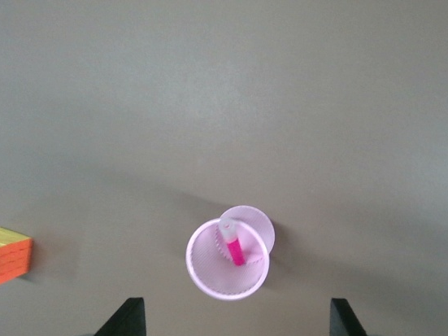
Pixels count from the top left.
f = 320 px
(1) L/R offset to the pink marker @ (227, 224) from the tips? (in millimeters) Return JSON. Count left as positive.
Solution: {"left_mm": 20}
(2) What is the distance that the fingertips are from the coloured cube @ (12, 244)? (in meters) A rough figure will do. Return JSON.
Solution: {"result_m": 0.44}
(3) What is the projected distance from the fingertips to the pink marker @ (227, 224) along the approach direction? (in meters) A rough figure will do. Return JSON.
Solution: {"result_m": 0.15}
